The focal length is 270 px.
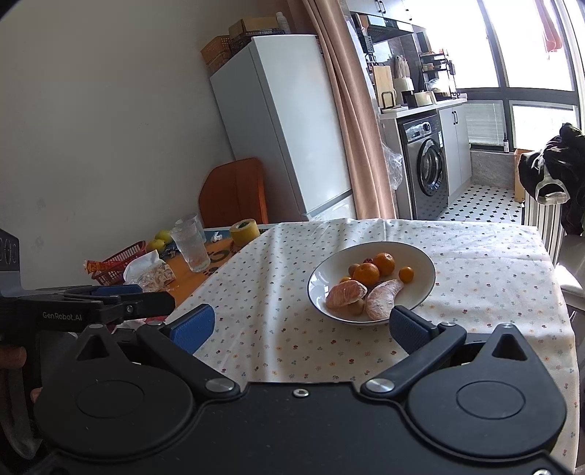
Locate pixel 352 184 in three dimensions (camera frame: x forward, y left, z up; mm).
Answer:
(1368, -270, 294)

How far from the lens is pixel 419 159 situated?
5.461ft

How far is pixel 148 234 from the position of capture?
1.286 meters

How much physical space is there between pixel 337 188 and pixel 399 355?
1.099 meters

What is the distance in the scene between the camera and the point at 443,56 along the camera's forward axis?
6.330 feet

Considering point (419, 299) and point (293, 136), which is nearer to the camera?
point (419, 299)

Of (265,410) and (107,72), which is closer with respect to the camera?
(265,410)

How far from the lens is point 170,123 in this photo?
1242mm

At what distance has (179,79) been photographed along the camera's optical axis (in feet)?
3.939

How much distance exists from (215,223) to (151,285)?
0.851 meters

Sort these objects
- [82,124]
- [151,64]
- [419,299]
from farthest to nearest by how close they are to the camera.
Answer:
1. [151,64]
2. [82,124]
3. [419,299]

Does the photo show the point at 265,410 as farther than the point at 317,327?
No

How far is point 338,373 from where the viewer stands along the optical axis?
0.312m

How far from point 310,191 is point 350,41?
818 millimetres

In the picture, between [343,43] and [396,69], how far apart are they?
1391 millimetres

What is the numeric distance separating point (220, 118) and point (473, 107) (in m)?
2.363

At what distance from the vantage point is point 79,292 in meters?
0.192

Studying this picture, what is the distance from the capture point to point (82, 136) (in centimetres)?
94.8

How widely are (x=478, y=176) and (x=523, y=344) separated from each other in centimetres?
290.4

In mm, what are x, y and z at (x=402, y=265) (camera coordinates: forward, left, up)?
(439, -172, -40)

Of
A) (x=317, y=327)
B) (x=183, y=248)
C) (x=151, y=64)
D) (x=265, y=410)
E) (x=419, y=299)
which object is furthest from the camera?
(x=151, y=64)

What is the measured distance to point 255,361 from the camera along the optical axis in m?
0.361

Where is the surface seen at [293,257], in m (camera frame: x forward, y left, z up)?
(0.600, 0.014, -0.036)
